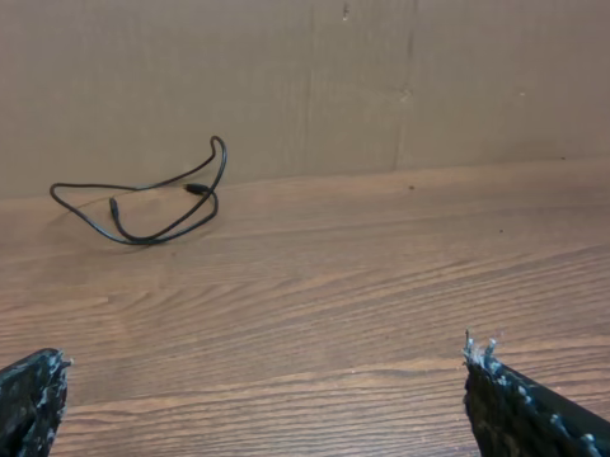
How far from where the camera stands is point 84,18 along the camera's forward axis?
0.48 meters

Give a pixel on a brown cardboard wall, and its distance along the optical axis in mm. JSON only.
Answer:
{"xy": [374, 76], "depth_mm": 596}

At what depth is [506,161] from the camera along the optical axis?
0.71 metres

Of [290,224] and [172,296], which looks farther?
[290,224]

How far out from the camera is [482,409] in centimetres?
9.2

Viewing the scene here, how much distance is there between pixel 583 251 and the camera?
472mm

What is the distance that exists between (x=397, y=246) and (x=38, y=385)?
1.378 ft

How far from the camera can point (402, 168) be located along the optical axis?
0.68 m

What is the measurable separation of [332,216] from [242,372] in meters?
0.26

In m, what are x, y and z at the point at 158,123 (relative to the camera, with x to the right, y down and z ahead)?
(-0.202, -0.144, 0.554)

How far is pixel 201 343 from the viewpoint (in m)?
0.33

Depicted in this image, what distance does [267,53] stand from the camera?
0.55m

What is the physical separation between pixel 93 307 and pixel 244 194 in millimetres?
269

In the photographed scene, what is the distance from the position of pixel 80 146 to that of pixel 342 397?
18.80 inches

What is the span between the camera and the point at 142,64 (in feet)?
1.69

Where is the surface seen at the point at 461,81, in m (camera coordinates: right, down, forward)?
(0.232, -0.218, 0.631)

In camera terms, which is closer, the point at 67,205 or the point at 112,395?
the point at 112,395

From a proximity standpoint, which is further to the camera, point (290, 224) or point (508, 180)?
point (508, 180)
